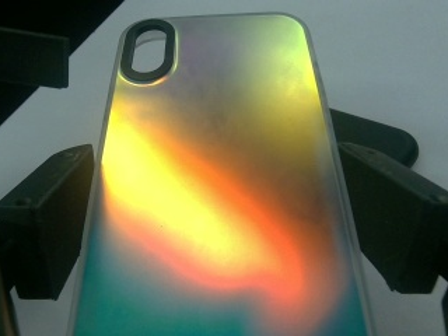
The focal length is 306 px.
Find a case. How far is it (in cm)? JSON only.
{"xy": [210, 182], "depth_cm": 7.7}
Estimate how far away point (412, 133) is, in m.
0.150
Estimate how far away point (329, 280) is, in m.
0.064
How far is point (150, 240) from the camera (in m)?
0.074
